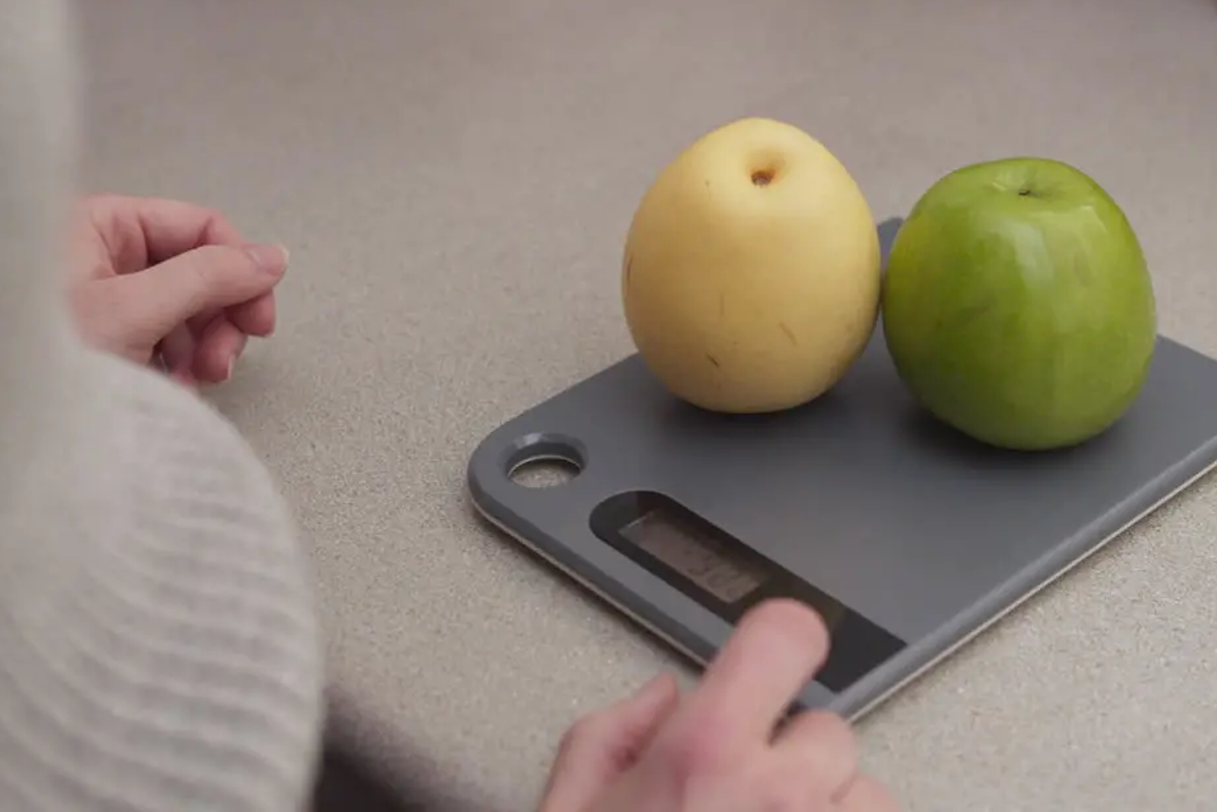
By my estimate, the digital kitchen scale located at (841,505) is 75.5 cm from the camera.
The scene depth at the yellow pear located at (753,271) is 74.8 cm.
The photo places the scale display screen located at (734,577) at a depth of 73.2 cm.
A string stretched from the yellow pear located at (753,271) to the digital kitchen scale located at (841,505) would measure 7.1 cm.
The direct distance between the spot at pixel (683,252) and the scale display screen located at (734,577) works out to 9.4 cm.
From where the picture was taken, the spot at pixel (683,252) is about 75.4 cm away.
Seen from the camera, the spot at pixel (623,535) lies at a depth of 74.8 cm.
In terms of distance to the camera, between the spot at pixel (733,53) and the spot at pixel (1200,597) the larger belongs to the spot at pixel (733,53).
